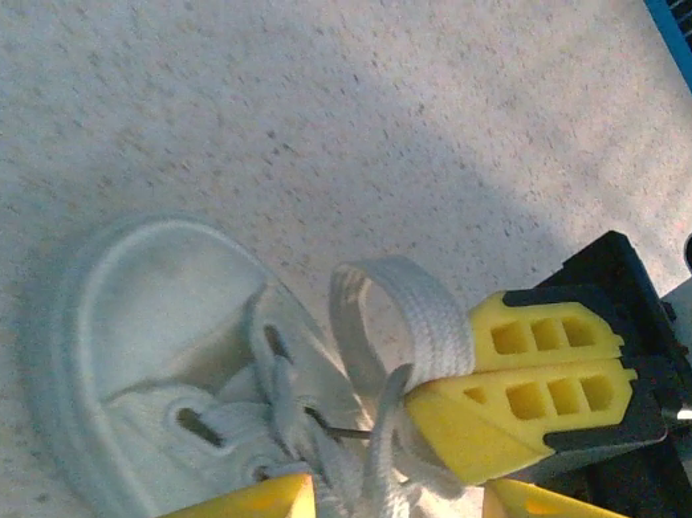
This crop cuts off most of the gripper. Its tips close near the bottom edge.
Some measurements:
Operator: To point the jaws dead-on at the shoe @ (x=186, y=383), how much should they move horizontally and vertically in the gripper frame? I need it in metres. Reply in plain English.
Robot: The in-plane displacement from the gripper axis to the shoe @ (x=186, y=383) amounts to 0.067 m to the left and 0.020 m down.
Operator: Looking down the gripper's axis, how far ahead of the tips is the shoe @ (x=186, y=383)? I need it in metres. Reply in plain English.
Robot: The approach depth from the fingertips to the shoe @ (x=186, y=383) is about 0.067 m.
